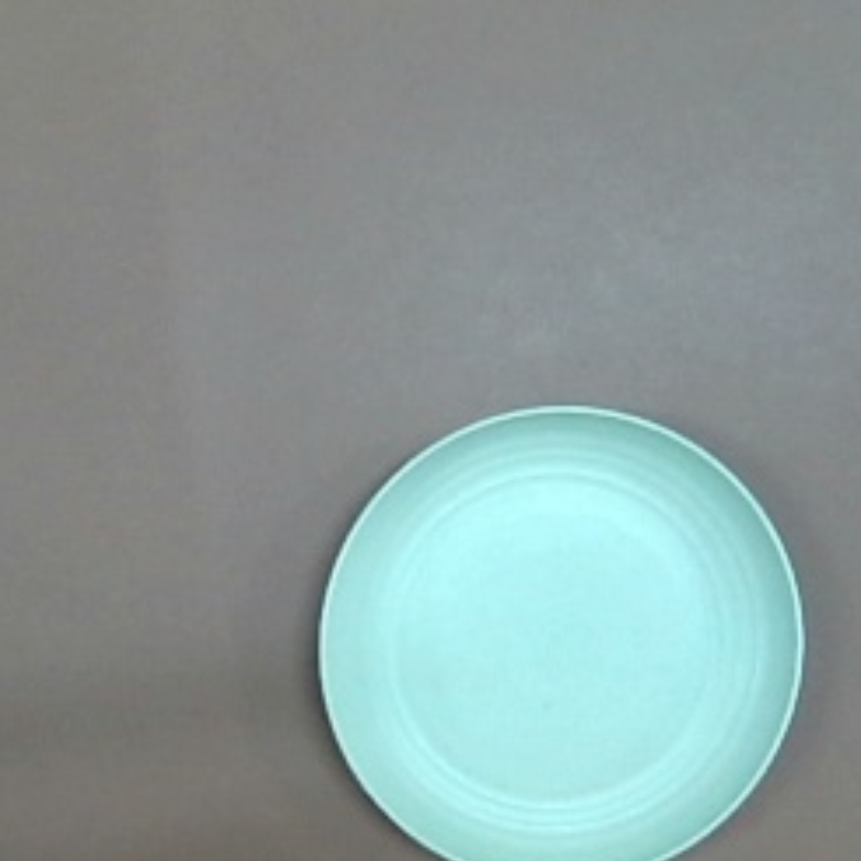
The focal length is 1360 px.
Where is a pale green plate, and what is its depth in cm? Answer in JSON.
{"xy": [565, 607], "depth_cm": 64.0}
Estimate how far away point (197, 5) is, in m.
0.61
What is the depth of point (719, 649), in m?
0.64
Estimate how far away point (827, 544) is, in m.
0.64
